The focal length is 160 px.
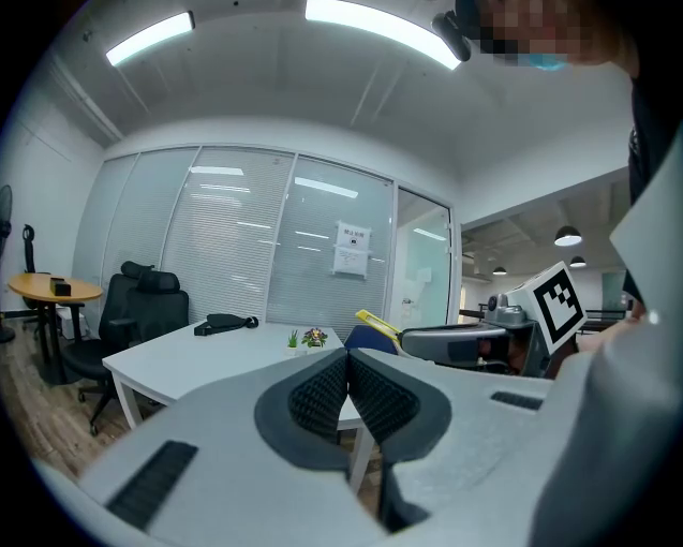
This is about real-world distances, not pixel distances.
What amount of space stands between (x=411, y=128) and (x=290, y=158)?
1804mm

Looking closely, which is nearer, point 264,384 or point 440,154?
point 264,384

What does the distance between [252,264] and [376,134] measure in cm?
203.6

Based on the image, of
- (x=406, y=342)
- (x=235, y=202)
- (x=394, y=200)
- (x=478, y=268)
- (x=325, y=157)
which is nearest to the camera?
(x=406, y=342)

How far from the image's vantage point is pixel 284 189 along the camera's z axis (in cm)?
132.2

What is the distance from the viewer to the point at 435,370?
0.225ft

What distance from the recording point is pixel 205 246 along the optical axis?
3.707 feet

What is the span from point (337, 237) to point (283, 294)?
67.1 cm

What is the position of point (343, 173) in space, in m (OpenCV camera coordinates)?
(0.020, -1.006, 1.467)

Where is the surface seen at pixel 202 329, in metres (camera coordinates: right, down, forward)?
(-0.757, 0.308, 0.697)

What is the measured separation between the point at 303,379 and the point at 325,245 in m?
1.357

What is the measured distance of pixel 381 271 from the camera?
1.499m

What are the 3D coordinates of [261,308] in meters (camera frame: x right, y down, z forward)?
(-0.654, 0.285, 1.226)

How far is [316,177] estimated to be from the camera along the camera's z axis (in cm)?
139.9

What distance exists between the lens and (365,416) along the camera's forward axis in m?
0.082

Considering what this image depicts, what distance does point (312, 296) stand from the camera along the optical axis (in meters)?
1.337

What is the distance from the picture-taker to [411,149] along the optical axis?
5.603 ft

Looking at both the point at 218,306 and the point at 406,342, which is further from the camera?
the point at 218,306

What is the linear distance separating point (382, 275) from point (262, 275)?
3.488 feet

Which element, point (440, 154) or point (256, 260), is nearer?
point (256, 260)

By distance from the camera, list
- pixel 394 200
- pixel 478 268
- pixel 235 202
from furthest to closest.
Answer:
pixel 478 268 > pixel 394 200 > pixel 235 202

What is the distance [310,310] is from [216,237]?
1.024 meters

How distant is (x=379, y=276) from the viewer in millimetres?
1491
